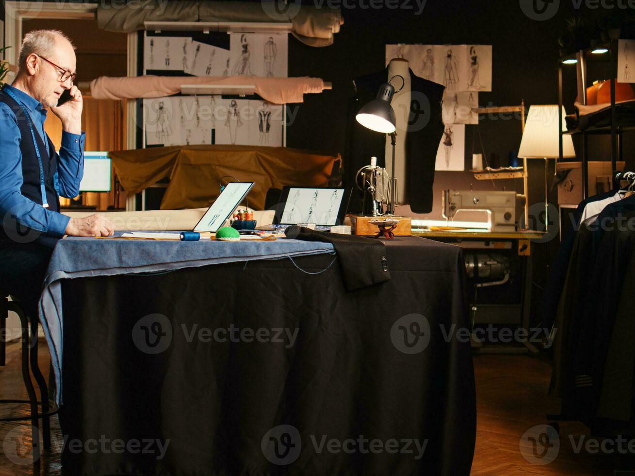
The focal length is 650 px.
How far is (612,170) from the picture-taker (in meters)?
3.67

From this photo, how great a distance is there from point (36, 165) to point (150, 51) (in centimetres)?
327

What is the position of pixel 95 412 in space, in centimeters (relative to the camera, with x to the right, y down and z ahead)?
(-78, 61, 225)

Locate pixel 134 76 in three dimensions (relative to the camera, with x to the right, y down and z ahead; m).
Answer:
(-1.50, -1.32, 5.25)

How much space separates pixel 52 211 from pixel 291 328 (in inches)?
37.9

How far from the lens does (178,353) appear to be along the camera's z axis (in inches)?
89.8

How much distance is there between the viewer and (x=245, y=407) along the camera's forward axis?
2.30m

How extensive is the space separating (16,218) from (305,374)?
3.74 feet

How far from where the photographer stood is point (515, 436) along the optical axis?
3104mm

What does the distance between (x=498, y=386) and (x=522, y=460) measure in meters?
1.29

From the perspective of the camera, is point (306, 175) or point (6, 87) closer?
point (6, 87)

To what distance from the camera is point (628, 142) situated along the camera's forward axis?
17.7 feet

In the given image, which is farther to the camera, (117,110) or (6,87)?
(117,110)

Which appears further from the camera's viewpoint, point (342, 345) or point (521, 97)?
point (521, 97)

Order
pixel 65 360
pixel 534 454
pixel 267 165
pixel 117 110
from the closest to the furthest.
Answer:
pixel 65 360
pixel 534 454
pixel 267 165
pixel 117 110

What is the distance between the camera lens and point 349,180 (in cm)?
493

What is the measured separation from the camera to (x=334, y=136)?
18.2 ft

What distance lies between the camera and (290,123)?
5.46 meters

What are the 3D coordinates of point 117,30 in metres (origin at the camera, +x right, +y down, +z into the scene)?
(-1.65, -1.72, 5.28)

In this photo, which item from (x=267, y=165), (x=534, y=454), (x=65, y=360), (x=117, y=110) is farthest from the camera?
(x=117, y=110)

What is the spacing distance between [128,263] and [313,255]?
0.65 m

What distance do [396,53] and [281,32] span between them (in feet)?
3.24

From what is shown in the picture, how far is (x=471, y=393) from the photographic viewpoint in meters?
2.30
